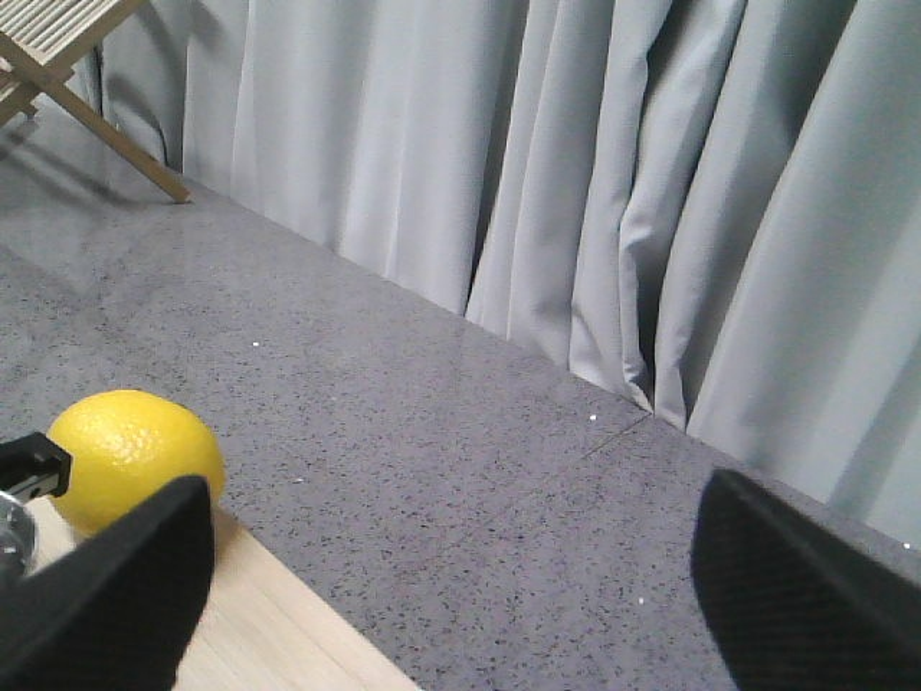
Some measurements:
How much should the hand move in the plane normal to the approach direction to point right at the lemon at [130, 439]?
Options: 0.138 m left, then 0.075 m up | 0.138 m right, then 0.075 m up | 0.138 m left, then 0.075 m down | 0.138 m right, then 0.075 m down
0.138 m left, then 0.075 m down
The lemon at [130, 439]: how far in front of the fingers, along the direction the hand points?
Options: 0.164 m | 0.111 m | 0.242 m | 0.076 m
0.164 m
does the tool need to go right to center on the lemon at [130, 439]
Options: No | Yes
No
